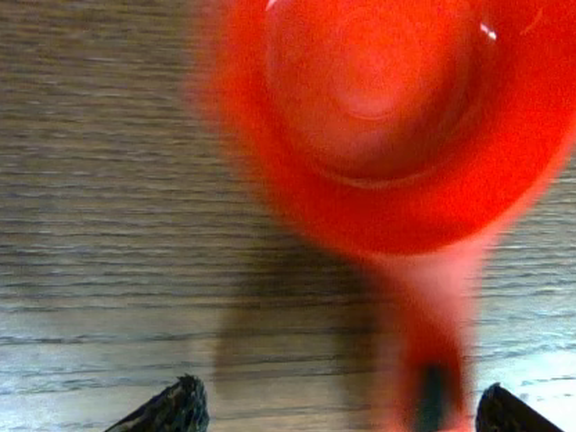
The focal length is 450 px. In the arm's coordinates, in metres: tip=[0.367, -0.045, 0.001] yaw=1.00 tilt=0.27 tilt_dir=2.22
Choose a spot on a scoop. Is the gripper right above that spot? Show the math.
Scoop: pixel (402, 105)
Spot straight below the gripper: (341, 382)
Gap right in the image ~ 0.012 m
Gap up in the image ~ 0.062 m
Image right, in the arm's axes = (cos(yaw), sin(yaw)) = (cos(1.00), sin(1.00)) = (0.540, 0.841)
Image up, in the arm's axes = (-sin(yaw), cos(yaw)) = (-0.841, 0.540)
Move = gap right * image right + gap up * image up = 0.012 * (0.540, 0.841) + 0.062 * (-0.841, 0.540) = (-0.046, 0.044) m
Target = tip + move = (0.367, -0.045) + (-0.046, 0.044) = (0.321, -0.001) m
Distance to move = sqrt((-0.046)**2 + 0.044**2) = 0.064 m
Lined up (within 0.02 m)? 0.064 >= 0.02, so no
